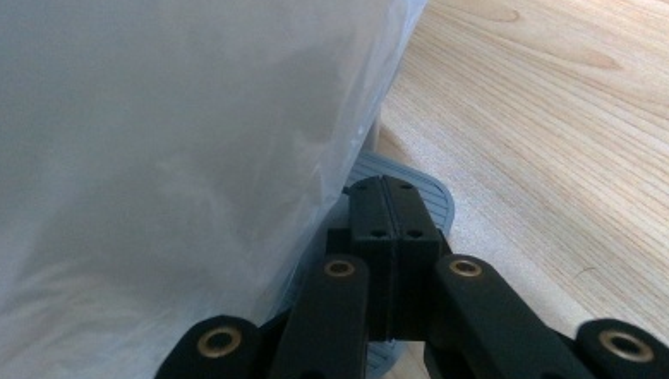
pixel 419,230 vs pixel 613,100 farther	Pixel 613,100
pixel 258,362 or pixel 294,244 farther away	Pixel 294,244
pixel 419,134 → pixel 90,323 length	12.3 cm
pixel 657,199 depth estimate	11.8 cm
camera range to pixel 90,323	9.5 cm
